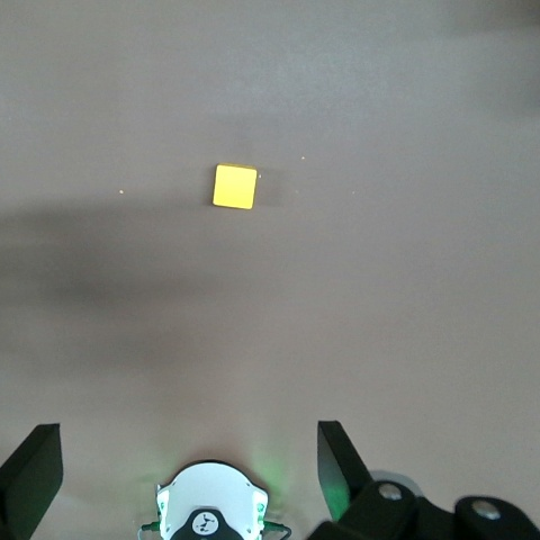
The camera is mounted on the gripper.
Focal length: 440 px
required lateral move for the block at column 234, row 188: right
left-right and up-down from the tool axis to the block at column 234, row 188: right 34 mm, up 119 mm
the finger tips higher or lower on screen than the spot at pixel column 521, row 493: higher
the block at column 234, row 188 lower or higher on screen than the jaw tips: higher
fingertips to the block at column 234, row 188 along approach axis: 395 mm
